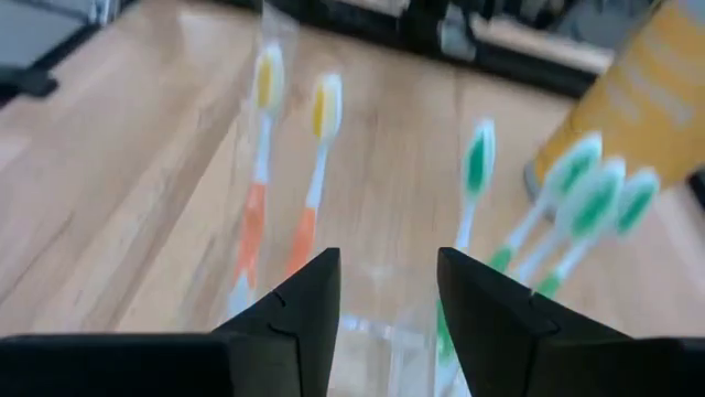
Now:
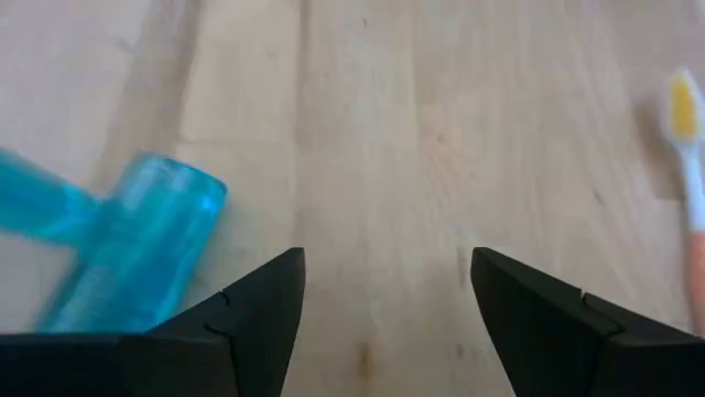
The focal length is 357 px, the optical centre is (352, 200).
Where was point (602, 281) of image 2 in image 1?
out of view
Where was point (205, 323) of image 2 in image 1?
on the gripper
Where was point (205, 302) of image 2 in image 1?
on the gripper
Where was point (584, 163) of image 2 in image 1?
out of view
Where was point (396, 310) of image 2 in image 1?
out of view
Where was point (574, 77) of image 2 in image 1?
out of view
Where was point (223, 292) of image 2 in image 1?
on the gripper
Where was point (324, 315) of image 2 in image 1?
out of view
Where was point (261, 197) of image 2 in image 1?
out of view
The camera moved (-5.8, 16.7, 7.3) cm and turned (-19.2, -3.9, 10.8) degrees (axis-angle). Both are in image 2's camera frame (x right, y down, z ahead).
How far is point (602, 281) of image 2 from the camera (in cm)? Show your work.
Same point in image 1: out of view, so can't triangulate
Estimated depth ~ 12.4 cm
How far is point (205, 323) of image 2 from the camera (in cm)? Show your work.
Same point in image 1: it moves with the camera, so can't triangulate
Estimated depth ~ 6.0 cm
